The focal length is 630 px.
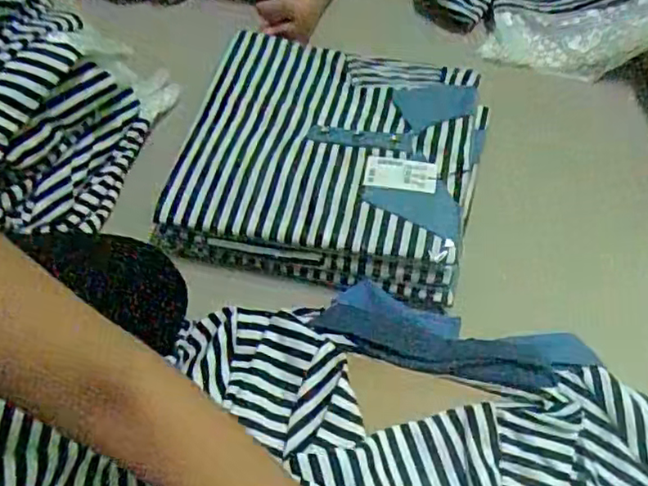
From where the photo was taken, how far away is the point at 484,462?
47.2 cm

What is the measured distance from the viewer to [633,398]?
1.676 ft

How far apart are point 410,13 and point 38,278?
2.285ft

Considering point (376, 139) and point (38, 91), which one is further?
point (376, 139)

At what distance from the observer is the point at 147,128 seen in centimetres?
69.0

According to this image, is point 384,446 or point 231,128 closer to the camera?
point 384,446

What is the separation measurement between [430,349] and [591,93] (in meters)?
0.439

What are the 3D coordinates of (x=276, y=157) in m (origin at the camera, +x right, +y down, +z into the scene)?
(-0.045, -0.082, 0.607)

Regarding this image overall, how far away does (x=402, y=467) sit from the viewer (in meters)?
0.473

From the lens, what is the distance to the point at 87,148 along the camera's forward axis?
62.0 cm

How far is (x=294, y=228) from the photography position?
572mm

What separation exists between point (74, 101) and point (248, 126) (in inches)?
6.26

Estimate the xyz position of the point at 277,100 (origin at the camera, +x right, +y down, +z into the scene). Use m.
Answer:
(-0.048, -0.148, 0.658)

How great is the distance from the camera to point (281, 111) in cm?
65.3

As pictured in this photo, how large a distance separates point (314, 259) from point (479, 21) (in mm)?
445

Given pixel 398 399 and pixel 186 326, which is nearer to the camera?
pixel 398 399

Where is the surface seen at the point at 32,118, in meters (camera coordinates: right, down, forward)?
(-0.237, -0.102, 0.527)

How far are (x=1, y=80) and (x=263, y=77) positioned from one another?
0.248 m

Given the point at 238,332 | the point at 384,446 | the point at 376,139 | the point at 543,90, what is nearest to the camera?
the point at 384,446

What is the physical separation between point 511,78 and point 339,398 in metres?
0.500

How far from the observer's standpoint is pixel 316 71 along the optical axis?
2.261 feet

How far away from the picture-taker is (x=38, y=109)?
529 millimetres

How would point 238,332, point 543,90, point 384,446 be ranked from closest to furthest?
point 384,446 → point 238,332 → point 543,90
